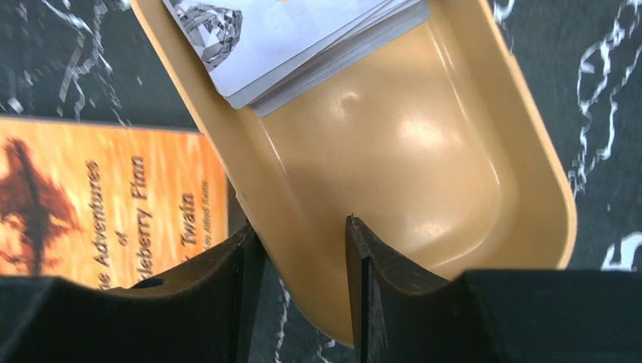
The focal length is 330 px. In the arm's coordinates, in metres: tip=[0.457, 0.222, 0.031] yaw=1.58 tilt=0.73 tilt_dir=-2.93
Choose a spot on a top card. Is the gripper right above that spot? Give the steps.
Top card: at (246, 34)
Spot straight below the gripper: (305, 221)
Error right in the image ≈ -0.018 m
Error up in the image ≈ 0.078 m
Image right, in the arm's axes = (cos(yaw), sin(yaw)) = (cos(1.58), sin(1.58)) = (-0.009, 1.000)
Image up, in the arm's axes = (-sin(yaw), cos(yaw)) = (-1.000, -0.009)
Move = error right × image right + error up × image up = -0.018 × (-0.009, 1.000) + 0.078 × (-1.000, -0.009) = (-0.078, -0.019) m
Target = tip + move = (0.457, 0.222) + (-0.078, -0.019) = (0.379, 0.203) m
Distance to move = √((-0.078)² + (-0.019)²) = 0.080 m
Lined up (within 0.02 m)? 0.080 ≥ 0.02, so no
